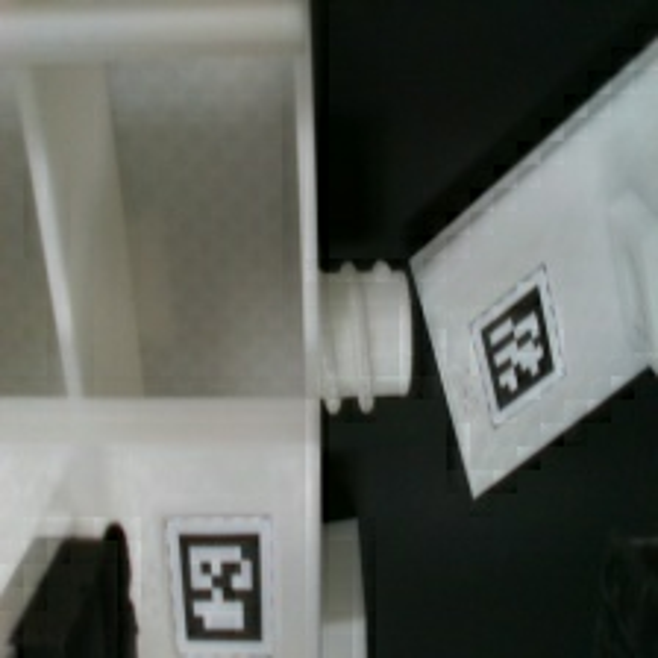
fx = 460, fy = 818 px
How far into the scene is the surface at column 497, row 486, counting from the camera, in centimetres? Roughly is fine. 18
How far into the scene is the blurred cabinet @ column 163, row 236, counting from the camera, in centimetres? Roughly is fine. 15
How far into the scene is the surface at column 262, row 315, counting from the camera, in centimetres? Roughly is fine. 16
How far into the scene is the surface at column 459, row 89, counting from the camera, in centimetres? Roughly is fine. 15
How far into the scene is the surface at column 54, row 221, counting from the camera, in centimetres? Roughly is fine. 11
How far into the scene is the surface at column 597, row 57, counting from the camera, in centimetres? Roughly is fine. 15
